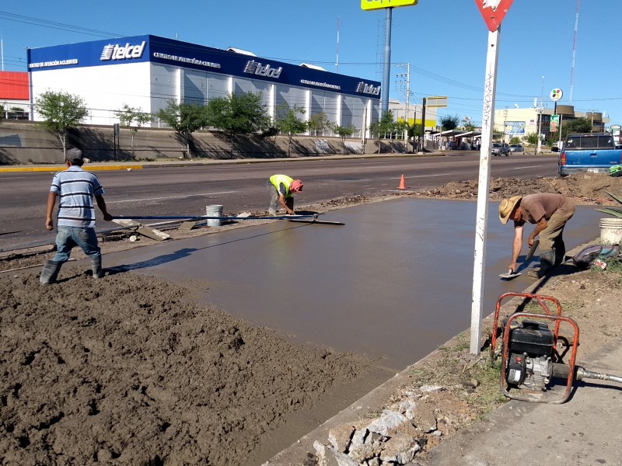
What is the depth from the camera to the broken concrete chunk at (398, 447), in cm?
331.4
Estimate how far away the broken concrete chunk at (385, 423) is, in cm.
352.1
